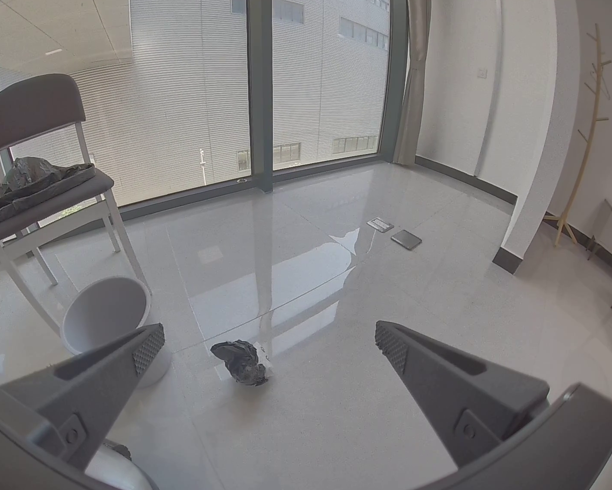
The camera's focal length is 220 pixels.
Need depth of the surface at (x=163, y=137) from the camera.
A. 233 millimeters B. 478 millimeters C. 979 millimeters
C
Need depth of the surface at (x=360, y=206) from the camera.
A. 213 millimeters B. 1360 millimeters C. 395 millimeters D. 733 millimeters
B
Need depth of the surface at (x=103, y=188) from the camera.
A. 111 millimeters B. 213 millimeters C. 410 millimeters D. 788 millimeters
C
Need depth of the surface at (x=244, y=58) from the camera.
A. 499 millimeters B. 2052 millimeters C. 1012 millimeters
C
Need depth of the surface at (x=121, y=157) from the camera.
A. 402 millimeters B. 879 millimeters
B
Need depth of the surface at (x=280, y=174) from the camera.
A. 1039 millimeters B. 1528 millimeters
B
